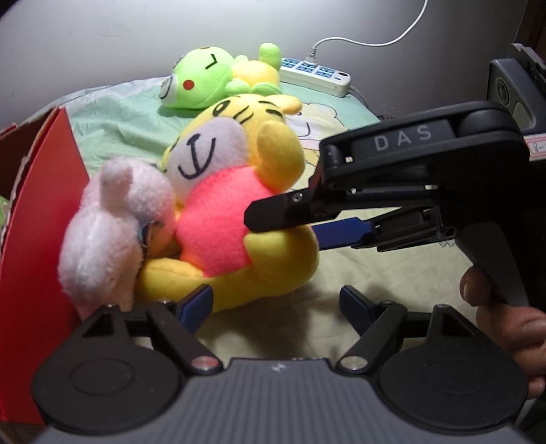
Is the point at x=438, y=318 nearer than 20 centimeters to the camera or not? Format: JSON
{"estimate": true}
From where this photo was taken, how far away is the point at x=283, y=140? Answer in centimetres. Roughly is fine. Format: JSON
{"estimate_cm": 14}
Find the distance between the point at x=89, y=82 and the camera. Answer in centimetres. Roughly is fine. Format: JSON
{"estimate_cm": 36}
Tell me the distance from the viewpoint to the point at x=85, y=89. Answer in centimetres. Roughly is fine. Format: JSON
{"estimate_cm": 35}
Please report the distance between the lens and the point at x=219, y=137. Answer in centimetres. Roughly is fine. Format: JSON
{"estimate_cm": 16}
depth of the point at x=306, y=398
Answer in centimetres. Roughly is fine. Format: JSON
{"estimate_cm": 5}
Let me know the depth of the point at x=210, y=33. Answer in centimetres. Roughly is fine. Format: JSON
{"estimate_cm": 40}
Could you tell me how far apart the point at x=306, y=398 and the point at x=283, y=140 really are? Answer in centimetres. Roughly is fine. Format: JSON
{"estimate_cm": 13}
